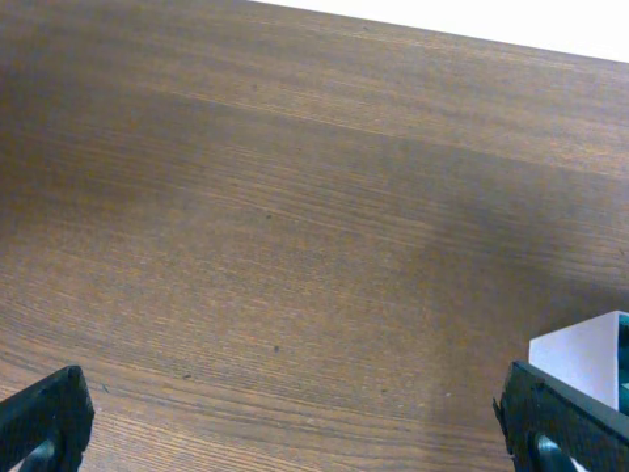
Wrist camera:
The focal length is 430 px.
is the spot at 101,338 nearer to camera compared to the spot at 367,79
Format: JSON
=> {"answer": true}
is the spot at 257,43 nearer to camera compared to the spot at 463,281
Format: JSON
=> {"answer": false}
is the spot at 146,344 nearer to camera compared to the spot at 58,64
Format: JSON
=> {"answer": true}
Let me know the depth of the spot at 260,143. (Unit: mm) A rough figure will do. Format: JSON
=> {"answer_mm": 392}
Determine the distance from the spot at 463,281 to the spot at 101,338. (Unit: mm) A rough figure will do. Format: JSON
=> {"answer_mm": 282}
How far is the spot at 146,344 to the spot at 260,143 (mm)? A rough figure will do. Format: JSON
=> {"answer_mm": 199}
